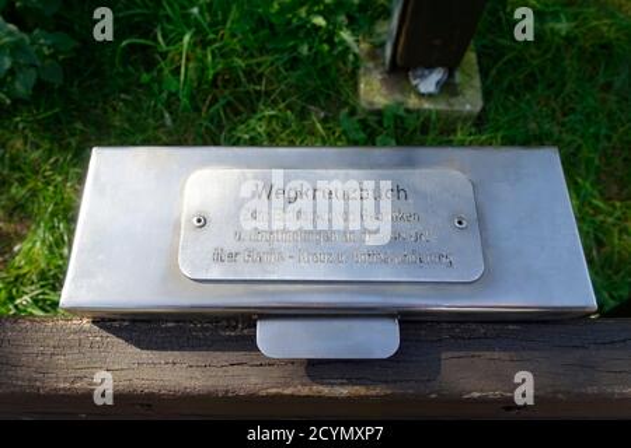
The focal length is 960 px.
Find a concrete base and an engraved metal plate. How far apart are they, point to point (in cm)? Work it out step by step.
Concrete base: at (405, 95), depth ≈ 133.8 cm
Engraved metal plate: at (330, 230), depth ≈ 73.2 cm
Offset across the image ≈ 21.8 cm
Depth offset = 133.8 − 73.2 = 60.6 cm
Total distance = √(offset across the image² + depth offset²) = √(21.8² + 60.6²) = 64.4 cm
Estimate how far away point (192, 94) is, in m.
1.362
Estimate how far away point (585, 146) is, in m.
1.360
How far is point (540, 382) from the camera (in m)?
0.734
